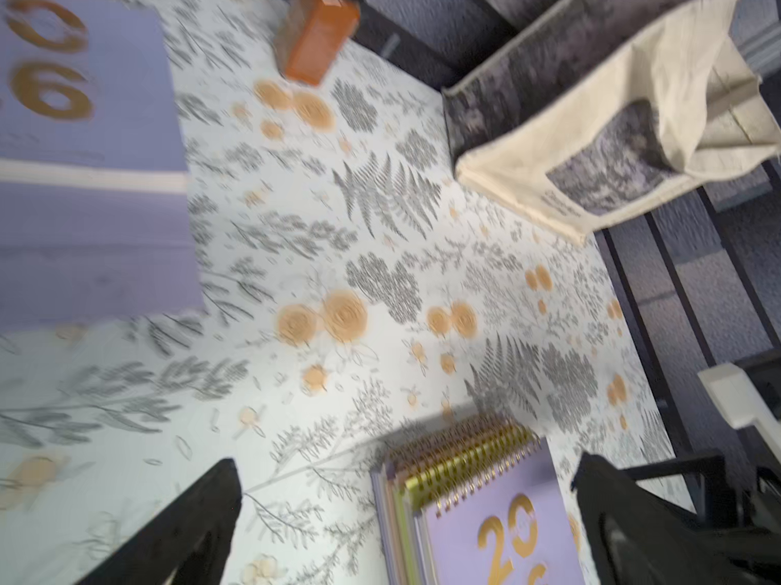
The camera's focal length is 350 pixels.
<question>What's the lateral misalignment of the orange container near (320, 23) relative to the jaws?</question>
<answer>Left 7 cm</answer>
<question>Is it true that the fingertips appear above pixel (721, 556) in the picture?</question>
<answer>Yes</answer>
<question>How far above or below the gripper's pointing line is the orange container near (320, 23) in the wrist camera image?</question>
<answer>Up 13 cm</answer>
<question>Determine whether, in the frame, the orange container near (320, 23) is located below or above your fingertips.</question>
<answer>Above</answer>
